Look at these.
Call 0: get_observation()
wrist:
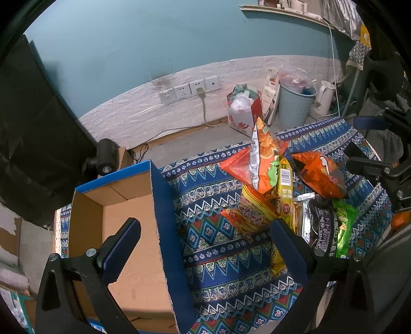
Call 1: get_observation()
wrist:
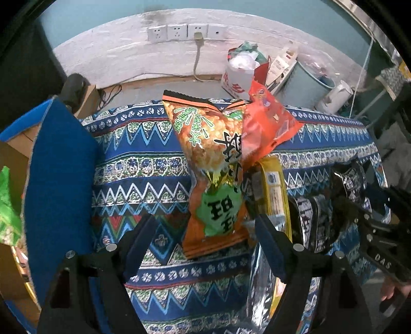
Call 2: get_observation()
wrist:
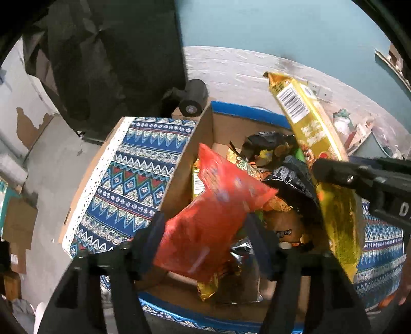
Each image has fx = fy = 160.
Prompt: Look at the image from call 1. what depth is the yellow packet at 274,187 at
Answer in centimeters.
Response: 17.1

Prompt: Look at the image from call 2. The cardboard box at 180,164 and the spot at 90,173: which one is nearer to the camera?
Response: cardboard box at 180,164

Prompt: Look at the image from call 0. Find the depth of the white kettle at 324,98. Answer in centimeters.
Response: 79.0

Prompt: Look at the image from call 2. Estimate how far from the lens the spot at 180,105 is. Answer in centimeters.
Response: 72.4

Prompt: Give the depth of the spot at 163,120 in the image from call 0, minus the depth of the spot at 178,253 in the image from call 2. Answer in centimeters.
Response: 74.2

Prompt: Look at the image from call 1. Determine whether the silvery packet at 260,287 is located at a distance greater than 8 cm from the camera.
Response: yes

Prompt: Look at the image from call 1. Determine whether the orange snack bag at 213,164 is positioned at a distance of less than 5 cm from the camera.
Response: no

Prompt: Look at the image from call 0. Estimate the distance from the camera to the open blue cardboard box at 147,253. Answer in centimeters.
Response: 29.2

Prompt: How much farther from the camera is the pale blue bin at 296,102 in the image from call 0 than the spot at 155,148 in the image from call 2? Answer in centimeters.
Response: 37.0

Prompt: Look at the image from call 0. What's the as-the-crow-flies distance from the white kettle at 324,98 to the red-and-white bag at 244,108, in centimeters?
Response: 71.0

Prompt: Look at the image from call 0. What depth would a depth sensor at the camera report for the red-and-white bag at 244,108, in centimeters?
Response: 69.3

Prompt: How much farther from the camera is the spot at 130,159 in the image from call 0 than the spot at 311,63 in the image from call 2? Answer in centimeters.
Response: 44.6

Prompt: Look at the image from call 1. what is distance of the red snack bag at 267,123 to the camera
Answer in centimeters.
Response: 16.8

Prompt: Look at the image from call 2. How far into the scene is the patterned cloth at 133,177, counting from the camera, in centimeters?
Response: 31.9

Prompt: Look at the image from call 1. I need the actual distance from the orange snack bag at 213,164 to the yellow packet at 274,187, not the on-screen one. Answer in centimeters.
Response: 9.4

